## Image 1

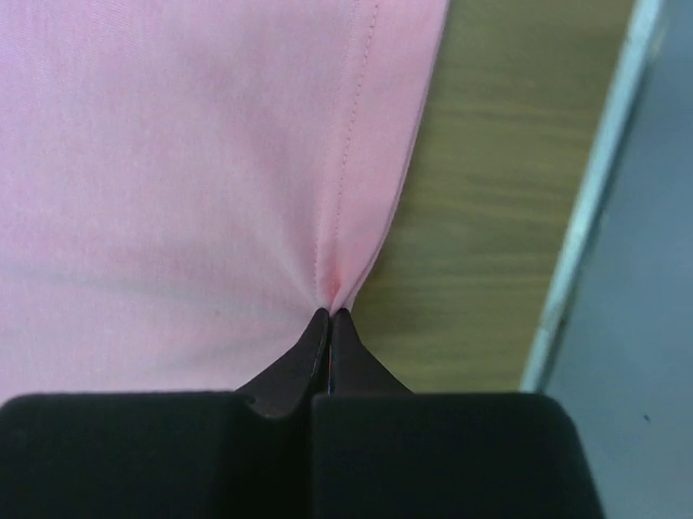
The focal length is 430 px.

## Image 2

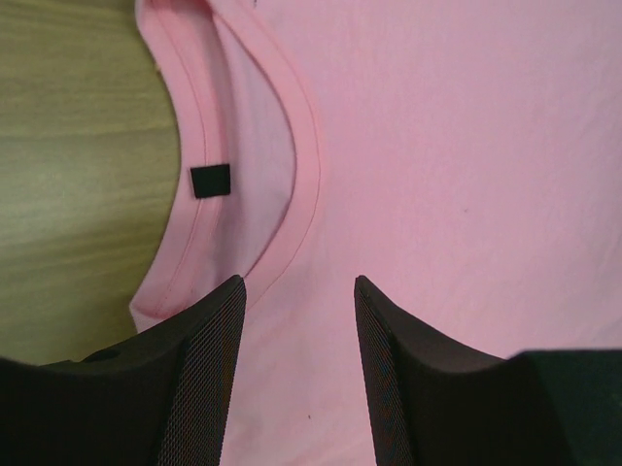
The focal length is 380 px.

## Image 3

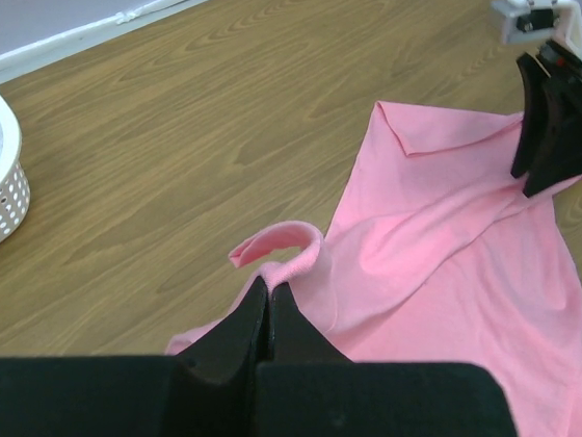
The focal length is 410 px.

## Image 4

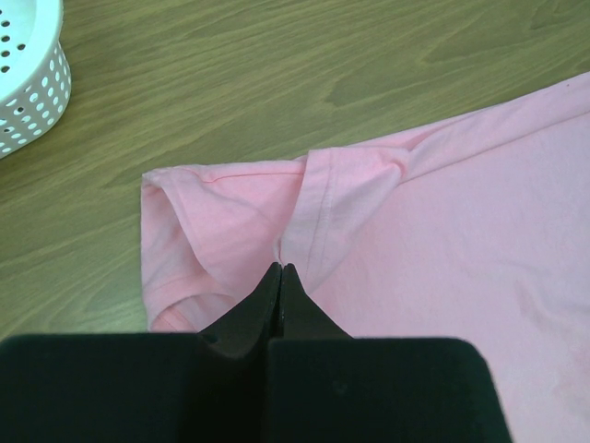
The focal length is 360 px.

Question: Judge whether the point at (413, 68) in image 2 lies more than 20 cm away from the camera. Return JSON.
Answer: {"result": true}

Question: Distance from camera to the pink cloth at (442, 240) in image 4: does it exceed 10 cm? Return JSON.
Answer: {"result": true}

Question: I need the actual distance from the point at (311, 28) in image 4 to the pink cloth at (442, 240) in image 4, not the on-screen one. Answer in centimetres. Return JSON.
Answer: {"result_cm": 22.0}

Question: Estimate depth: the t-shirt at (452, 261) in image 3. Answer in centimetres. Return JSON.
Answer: {"result_cm": 40.8}

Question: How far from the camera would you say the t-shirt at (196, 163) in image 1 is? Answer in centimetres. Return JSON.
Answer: {"result_cm": 12.7}

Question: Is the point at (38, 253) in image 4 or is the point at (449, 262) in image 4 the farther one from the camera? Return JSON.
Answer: {"result": "point at (449, 262) in image 4"}

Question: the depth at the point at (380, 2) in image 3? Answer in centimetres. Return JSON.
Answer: {"result_cm": 60.2}

